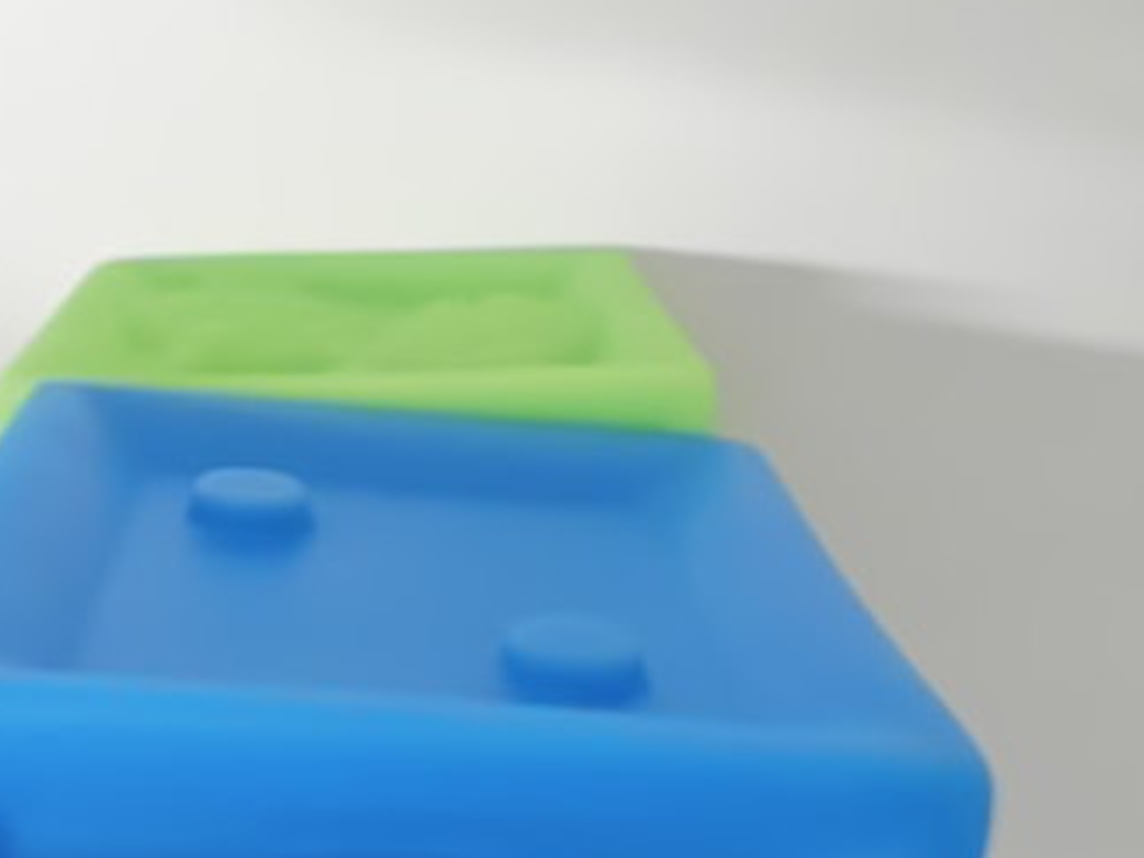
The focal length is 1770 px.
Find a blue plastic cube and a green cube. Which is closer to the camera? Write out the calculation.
Blue plastic cube: pixel (411, 842), depth ≈ 8.2 cm
Green cube: pixel (502, 334), depth ≈ 14.9 cm
Depths: 8.2 < 14.9
Closer to the camera: blue plastic cube
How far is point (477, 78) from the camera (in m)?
0.170
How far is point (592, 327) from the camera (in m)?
0.148
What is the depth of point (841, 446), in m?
0.180
